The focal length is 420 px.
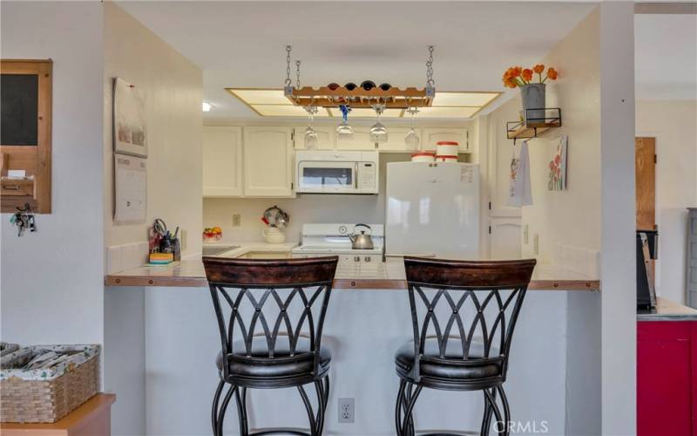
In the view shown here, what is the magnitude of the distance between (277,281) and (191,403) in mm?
1024

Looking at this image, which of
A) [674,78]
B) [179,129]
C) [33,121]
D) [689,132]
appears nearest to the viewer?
[33,121]

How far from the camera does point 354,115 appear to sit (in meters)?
3.51

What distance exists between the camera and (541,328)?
6.27ft

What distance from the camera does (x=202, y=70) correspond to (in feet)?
8.11

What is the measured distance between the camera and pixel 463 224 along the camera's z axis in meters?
3.36

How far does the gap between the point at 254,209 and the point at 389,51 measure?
2.43m

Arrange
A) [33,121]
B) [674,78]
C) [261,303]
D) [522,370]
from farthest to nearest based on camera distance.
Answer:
[674,78], [522,370], [33,121], [261,303]

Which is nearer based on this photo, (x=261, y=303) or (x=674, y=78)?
(x=261, y=303)

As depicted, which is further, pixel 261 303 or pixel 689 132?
pixel 689 132

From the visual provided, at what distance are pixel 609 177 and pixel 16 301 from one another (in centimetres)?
238

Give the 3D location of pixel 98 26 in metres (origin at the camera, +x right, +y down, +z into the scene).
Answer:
(-0.98, -0.75, 1.63)

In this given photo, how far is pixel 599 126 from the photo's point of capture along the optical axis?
1.63 m

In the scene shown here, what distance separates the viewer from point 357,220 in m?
4.16

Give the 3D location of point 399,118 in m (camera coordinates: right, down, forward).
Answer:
(0.44, -0.87, 3.62)

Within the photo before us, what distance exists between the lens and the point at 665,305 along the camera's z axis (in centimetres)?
182

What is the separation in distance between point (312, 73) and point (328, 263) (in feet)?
5.05

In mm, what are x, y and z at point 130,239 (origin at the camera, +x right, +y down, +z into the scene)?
(-949, 93, 1812)

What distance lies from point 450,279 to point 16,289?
5.49 ft

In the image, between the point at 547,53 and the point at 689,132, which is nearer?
the point at 547,53

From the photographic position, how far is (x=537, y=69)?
6.57 feet

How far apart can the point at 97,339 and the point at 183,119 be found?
1.24 metres

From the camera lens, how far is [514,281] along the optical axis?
134cm
